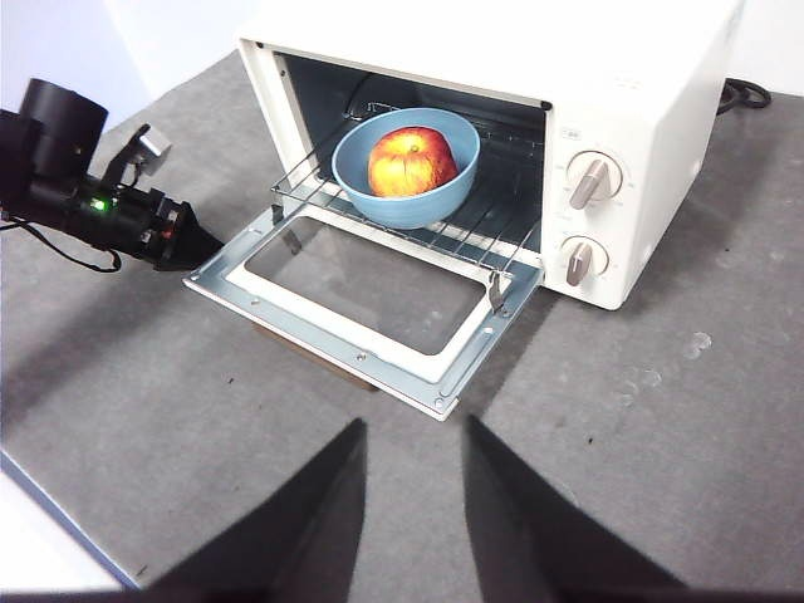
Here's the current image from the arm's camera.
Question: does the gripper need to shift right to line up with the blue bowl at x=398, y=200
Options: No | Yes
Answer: No

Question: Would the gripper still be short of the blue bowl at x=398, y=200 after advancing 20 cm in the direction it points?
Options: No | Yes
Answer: Yes

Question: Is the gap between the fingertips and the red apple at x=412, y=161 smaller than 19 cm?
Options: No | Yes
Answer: No

